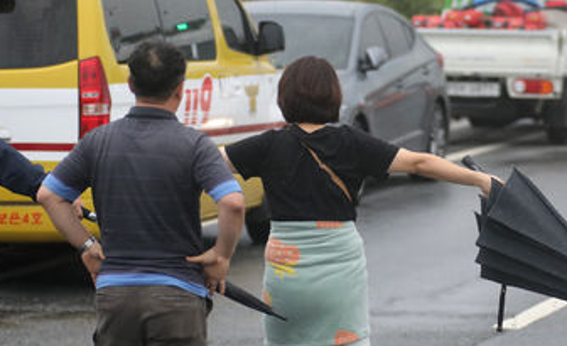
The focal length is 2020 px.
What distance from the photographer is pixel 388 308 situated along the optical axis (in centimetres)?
1136

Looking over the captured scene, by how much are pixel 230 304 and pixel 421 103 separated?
6275 mm

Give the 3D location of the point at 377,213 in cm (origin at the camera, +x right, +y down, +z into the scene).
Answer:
(73, 32, 1574)

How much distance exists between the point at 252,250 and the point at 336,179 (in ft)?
23.1

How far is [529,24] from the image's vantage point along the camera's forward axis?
21.0m

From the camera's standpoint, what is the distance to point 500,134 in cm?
2228

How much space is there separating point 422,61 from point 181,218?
1150 centimetres

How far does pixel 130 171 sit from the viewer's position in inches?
258

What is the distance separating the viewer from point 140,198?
653cm

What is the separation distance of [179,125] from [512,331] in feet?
14.4

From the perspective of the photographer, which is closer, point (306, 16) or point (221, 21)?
point (221, 21)

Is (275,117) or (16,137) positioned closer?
(16,137)

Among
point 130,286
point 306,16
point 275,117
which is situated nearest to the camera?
point 130,286

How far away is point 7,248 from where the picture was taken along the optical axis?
46.4 feet

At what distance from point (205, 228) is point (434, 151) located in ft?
14.3

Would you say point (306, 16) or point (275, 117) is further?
point (306, 16)

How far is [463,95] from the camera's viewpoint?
20600 mm

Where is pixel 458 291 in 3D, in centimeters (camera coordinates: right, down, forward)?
(104, 70, 1193)

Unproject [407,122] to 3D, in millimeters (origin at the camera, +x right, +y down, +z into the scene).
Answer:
(1067, -436, 17322)

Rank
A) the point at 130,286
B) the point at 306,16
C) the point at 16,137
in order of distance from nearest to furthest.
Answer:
the point at 130,286 < the point at 16,137 < the point at 306,16

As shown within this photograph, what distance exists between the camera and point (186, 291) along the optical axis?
6563 millimetres

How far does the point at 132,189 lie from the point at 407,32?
464 inches

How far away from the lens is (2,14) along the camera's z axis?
11560mm
